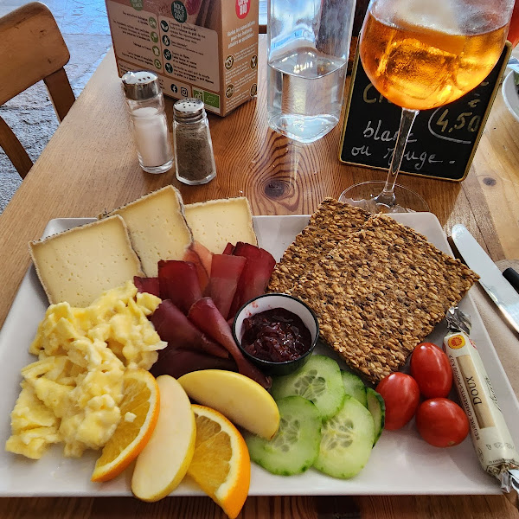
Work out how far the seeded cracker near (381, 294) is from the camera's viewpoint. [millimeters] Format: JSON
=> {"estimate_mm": 480}
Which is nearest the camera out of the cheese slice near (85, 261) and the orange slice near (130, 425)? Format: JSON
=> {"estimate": "orange slice"}
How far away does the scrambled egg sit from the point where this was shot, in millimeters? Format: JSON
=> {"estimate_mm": 429}
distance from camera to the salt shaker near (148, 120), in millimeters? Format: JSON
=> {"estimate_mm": 576}
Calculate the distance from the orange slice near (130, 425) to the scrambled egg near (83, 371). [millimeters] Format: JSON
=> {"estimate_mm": 47}
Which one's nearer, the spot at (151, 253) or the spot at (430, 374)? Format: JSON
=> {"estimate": "spot at (430, 374)"}
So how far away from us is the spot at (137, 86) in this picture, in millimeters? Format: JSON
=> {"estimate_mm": 555}
